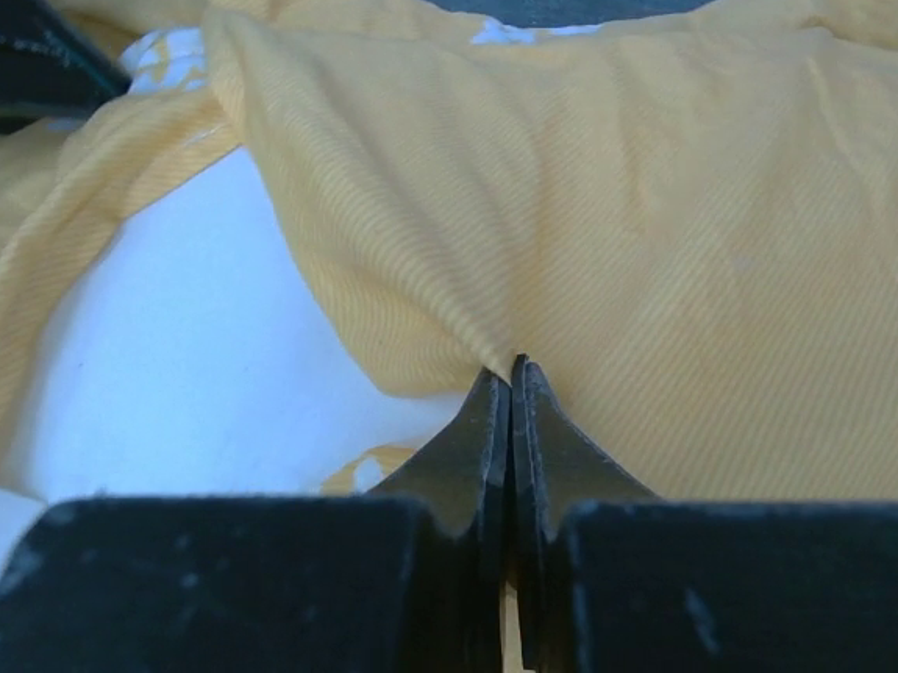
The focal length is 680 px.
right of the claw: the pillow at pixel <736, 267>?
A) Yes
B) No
A
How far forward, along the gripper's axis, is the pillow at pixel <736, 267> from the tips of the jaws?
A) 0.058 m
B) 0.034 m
A
